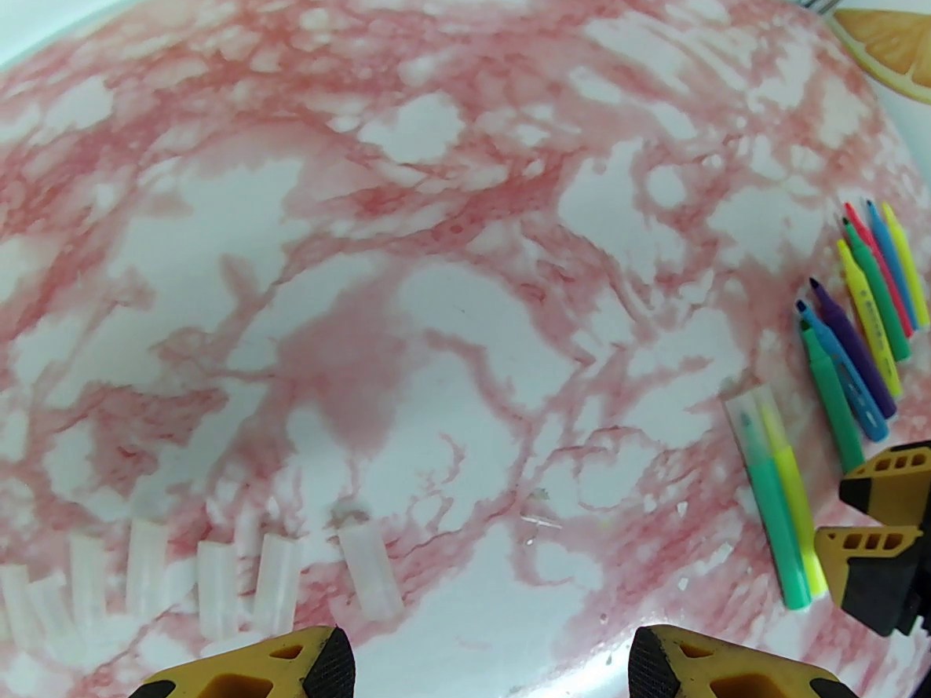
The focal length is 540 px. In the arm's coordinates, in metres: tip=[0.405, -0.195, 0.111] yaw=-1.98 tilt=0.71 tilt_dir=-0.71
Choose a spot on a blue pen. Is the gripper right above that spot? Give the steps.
Blue pen: pixel (863, 404)
Spot straight below the gripper: (391, 567)
Gap right in the picture ≈ 0.286 m
Gap up in the picture ≈ 0.072 m
Picture right, in the arm's axes = (cos(yaw), sin(yaw)) = (cos(-1.98), sin(-1.98)) = (-0.398, -0.917)
Picture up, in the arm's axes = (-sin(yaw), cos(yaw)) = (0.917, -0.398)
Move = gap right × picture right + gap up × picture up = 0.286 × (-0.398, -0.917) + 0.072 × (0.917, -0.398) = (-0.048, -0.291) m
Goal = tip + move = (0.405, -0.195) + (-0.048, -0.291) = (0.357, -0.486) m
Length of the move = √((-0.048)² + (-0.291)²) = 0.295 m
Lined up (within 0.02 m)? 0.295 ≥ 0.02, so no
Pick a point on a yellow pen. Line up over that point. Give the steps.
Yellow pen: pixel (856, 282)
Spot straight below the gripper: (391, 567)
Gap right in the picture ≈ 0.304 m
Gap up in the picture ≈ 0.159 m
Picture right, in the arm's axes = (cos(yaw), sin(yaw)) = (cos(-1.98), sin(-1.98)) = (-0.398, -0.917)
Picture up, in the arm's axes = (-sin(yaw), cos(yaw)) = (0.917, -0.398)
Move = gap right × picture right + gap up × picture up = 0.304 × (-0.398, -0.917) + 0.159 × (0.917, -0.398) = (0.025, -0.342) m
Goal = tip + move = (0.405, -0.195) + (0.025, -0.342) = (0.430, -0.537) m
Length of the move = √(0.025² + (-0.342)²) = 0.343 m
Lined up already (within 0.02 m)? 0.343 ≥ 0.02, so no
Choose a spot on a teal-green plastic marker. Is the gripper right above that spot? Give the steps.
Teal-green plastic marker: pixel (744, 415)
Spot straight below the gripper: (391, 567)
Gap right in the picture ≈ 0.173 m
Gap up in the picture ≈ 0.063 m
Picture right, in the arm's axes = (cos(yaw), sin(yaw)) = (cos(-1.98), sin(-1.98)) = (-0.398, -0.917)
Picture up, in the arm's axes = (-sin(yaw), cos(yaw)) = (0.917, -0.398)
Move = gap right × picture right + gap up × picture up = 0.173 × (-0.398, -0.917) + 0.063 × (0.917, -0.398) = (-0.011, -0.184) m
Goal = tip + move = (0.405, -0.195) + (-0.011, -0.184) = (0.394, -0.379) m
Length of the move = √((-0.011)² + (-0.184)²) = 0.184 m
Lined up (within 0.02 m)? 0.184 ≥ 0.02, so no
